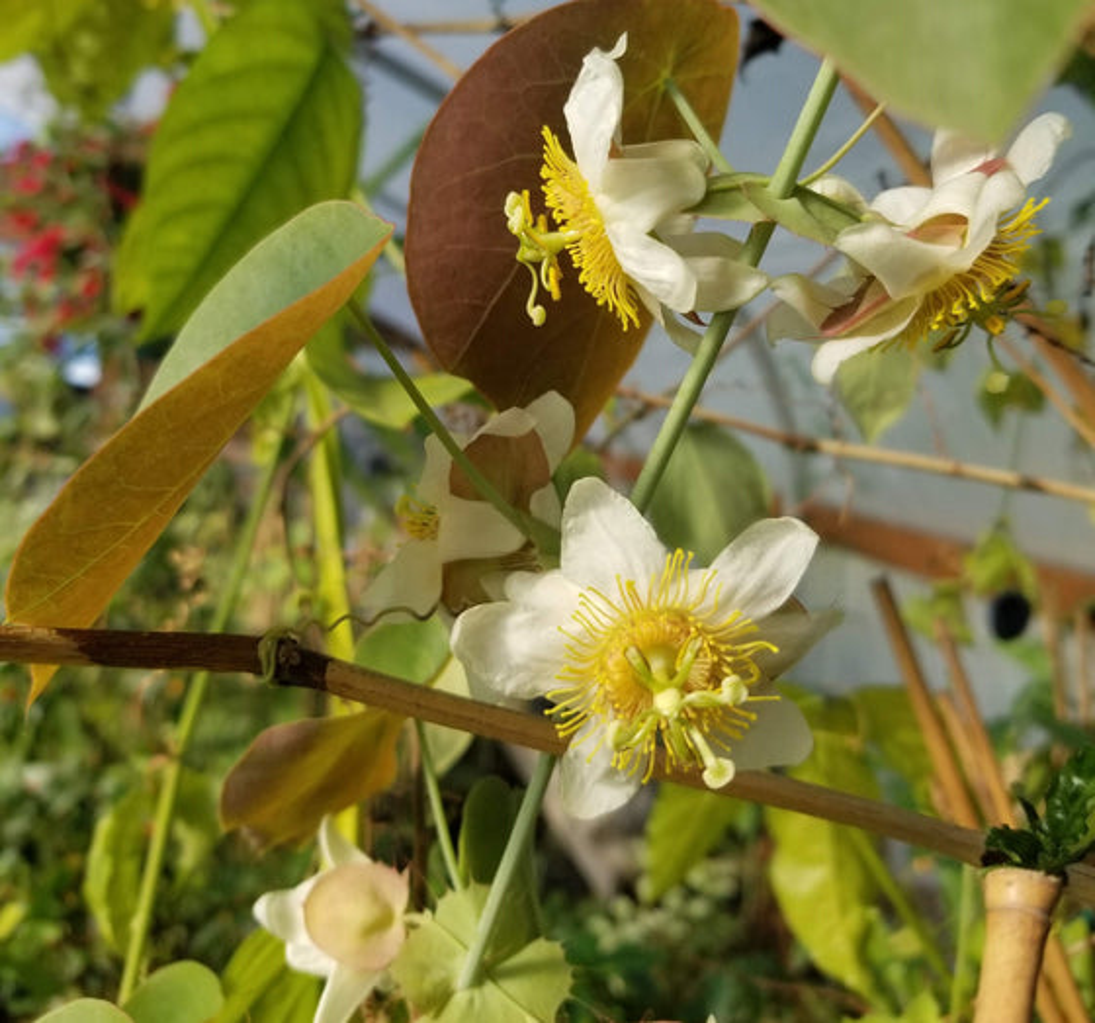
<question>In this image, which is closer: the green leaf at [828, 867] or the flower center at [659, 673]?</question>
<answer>The flower center, by the look of it.</answer>
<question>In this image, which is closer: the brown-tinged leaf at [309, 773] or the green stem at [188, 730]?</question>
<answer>The brown-tinged leaf, by the look of it.</answer>
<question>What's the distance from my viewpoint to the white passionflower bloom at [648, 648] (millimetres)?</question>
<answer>Close to 273 millimetres.</answer>
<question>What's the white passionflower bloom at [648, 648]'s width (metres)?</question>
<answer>0.060 metres</answer>
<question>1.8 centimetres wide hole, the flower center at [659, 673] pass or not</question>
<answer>no</answer>
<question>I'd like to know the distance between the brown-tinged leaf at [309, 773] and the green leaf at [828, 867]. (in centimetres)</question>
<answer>Roughly 20.2 centimetres in a straight line.</answer>
